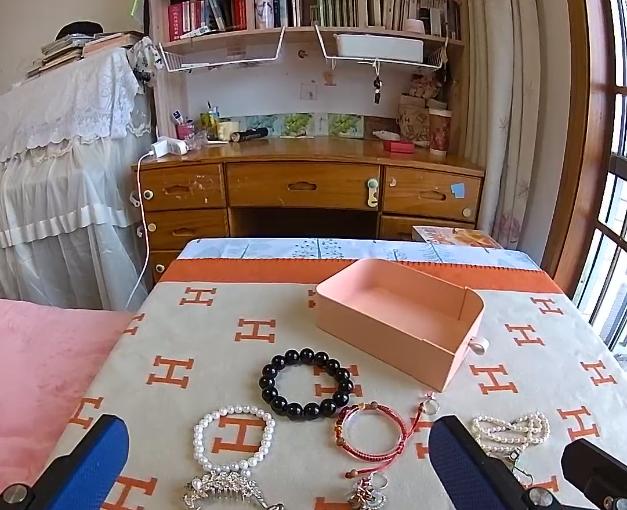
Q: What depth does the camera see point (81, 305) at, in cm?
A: 125.4 cm or so.
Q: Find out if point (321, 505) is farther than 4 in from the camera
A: yep
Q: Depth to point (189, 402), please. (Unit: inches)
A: About 11.9 in from the camera.
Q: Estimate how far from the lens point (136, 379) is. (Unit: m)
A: Depth: 0.325 m.
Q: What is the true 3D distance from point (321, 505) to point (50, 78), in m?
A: It's about 1.720 m.
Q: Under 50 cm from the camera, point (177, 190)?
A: nope
